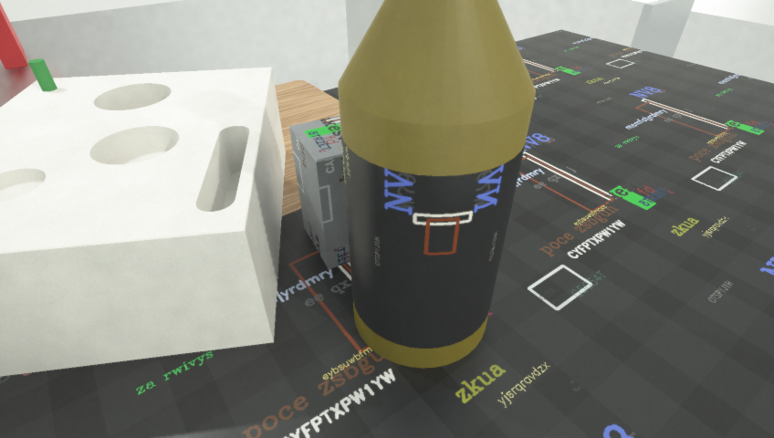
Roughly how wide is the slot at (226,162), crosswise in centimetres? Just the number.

1.6

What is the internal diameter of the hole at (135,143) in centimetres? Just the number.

4.3

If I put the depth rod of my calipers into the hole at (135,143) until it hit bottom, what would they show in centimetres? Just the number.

1.4

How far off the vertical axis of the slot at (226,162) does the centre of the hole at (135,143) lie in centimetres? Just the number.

5.6

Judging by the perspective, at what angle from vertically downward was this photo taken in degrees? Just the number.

52

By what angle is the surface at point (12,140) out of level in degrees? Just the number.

0

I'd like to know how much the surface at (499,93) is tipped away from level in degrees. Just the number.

58

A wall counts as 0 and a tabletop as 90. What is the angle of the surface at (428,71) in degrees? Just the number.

32

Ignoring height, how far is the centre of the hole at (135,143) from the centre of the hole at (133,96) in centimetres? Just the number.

7.2

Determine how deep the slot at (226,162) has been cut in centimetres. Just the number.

2.9

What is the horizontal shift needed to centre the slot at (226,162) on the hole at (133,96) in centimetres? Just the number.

11.9

